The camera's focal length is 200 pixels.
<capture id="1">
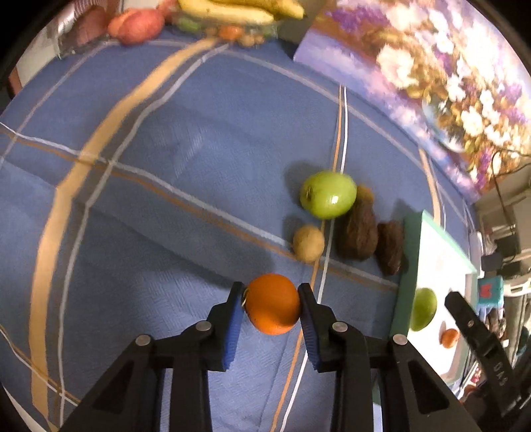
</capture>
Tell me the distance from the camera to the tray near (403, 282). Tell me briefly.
Close to 18.7cm.
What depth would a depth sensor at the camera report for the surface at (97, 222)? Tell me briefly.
Somewhere near 11.3cm.
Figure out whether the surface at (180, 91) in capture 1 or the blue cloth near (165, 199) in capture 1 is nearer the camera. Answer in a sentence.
That would be the blue cloth near (165, 199) in capture 1.
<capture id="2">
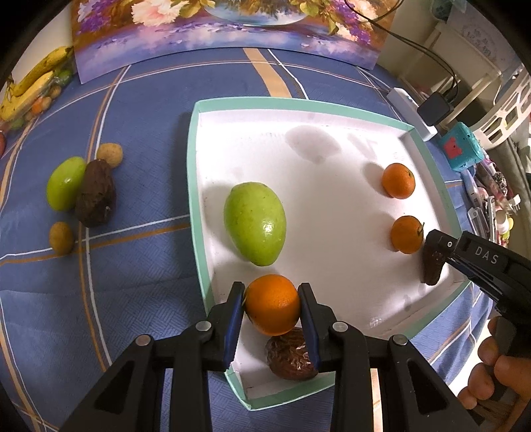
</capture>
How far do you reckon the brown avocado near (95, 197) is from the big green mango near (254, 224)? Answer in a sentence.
It comes to 11.5cm.
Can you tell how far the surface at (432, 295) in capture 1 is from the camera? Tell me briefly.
Estimated at 16.5cm.
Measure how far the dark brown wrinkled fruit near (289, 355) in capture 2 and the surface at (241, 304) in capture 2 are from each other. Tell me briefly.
Somewhere around 4.3cm.
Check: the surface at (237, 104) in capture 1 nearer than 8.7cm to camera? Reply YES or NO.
NO
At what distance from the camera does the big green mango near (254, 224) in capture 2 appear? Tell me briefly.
About 11.5cm.
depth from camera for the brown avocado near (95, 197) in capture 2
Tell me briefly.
About 10.3cm.
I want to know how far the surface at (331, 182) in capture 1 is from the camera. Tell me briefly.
14.9cm.
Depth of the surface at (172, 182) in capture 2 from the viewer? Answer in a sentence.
The depth is 14.7cm.
